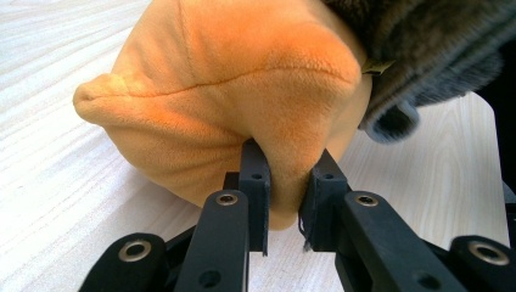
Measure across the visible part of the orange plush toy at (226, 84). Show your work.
Real size ≈ 8.0 cm
Opposite edges: (139, 22), (321, 152)
Size in the image = √((321 - 139)² + (152 - 22)²) = 224 px
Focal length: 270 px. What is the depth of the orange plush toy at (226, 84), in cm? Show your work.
Depth = focal length × real size / size in the image = 270 × 8.0 / 224 = 9.6 cm
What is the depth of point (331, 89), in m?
0.072
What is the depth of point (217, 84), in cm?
10.5
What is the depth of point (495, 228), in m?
0.226
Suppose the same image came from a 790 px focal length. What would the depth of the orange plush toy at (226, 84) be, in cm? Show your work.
Depth = focal length × real size / size in the image = 790 × 8.0 / 224 = 28.2 cm
